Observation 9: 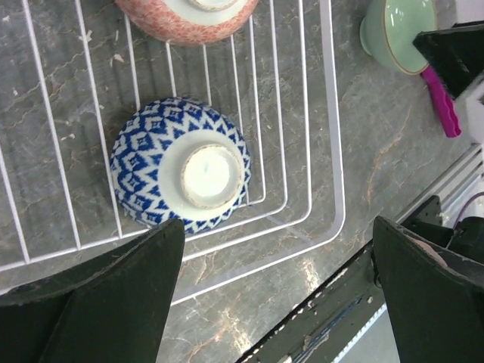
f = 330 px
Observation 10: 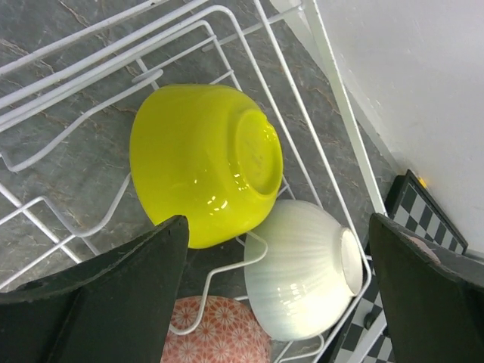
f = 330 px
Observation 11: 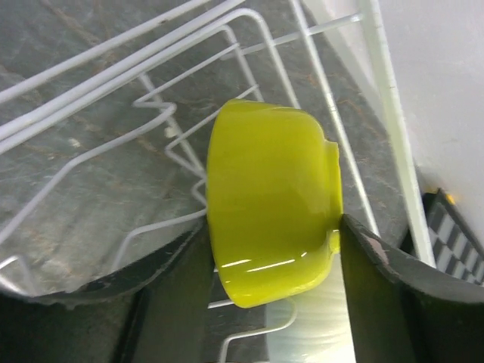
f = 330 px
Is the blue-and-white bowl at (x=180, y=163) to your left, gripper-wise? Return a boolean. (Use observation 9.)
True
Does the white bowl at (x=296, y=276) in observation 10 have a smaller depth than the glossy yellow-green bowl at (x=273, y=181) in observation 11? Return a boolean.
False
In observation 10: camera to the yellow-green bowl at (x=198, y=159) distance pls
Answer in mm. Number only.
177
